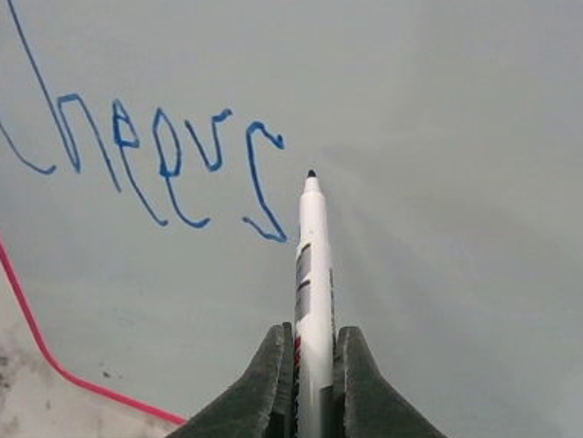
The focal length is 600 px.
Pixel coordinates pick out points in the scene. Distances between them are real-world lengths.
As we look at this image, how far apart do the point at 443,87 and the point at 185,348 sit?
187 millimetres

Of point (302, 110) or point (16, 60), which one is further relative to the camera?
point (16, 60)

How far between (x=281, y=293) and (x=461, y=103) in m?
0.110

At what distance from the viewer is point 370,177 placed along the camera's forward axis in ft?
0.643

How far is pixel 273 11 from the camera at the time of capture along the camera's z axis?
18.6cm

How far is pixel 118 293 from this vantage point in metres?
0.300

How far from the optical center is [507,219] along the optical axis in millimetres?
178

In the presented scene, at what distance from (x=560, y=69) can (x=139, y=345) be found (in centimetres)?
24.3

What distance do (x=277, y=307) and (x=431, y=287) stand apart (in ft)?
0.230

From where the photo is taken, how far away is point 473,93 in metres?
0.166

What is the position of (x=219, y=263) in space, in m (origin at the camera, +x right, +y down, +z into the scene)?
(-0.030, 0.019, 0.253)

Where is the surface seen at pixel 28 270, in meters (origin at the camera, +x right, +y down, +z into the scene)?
(-0.139, 0.028, 0.329)

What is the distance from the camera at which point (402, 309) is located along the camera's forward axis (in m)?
0.216

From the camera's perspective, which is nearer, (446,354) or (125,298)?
(446,354)

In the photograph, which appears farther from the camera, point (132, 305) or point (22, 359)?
point (22, 359)

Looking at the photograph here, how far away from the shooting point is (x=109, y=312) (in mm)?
312

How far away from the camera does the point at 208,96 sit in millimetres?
215
